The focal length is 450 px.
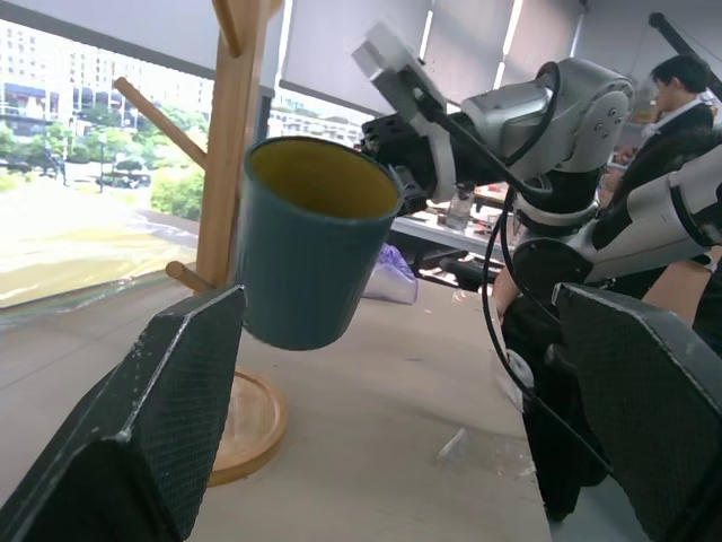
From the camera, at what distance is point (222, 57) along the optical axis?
25.5 centimetres

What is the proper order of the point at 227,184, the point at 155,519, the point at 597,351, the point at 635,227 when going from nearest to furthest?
the point at 155,519
the point at 597,351
the point at 227,184
the point at 635,227

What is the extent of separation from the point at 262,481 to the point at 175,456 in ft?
0.776

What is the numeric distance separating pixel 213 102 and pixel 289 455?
0.760ft

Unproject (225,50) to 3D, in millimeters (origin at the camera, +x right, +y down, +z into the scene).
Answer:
(-78, -128, 254)

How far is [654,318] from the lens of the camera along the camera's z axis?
0.071 m

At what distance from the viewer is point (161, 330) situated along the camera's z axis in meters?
0.070

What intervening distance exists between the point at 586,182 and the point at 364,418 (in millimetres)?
255

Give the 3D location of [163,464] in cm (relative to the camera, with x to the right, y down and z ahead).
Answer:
(-2.7, 2.7, 6.1)

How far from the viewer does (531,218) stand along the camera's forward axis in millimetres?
376

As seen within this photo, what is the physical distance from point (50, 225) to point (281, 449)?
18.52 inches

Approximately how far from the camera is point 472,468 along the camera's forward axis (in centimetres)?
33.3

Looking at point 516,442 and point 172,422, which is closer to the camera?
point 172,422

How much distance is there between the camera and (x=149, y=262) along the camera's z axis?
0.538 m

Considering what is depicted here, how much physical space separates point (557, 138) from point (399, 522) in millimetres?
274

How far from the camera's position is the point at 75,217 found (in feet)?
2.011

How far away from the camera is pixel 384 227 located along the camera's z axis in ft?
0.704

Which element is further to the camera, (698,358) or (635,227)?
(635,227)

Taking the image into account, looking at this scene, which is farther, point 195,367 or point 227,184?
point 227,184

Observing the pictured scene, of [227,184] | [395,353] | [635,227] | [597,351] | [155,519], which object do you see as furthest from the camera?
[395,353]

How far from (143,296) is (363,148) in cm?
32.4

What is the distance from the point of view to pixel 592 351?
0.269 feet

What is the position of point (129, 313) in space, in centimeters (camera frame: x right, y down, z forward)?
(-23.3, 4.1, 44.5)
